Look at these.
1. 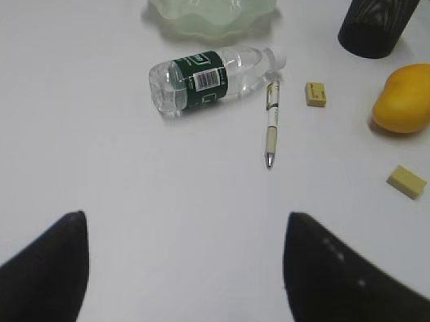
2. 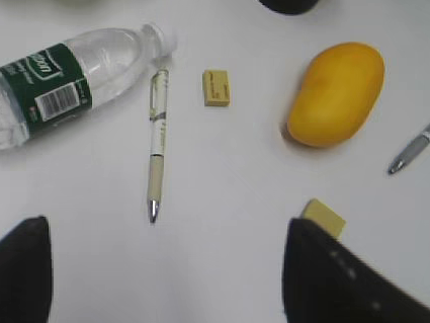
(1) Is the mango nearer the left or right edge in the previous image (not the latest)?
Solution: right
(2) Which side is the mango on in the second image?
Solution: right
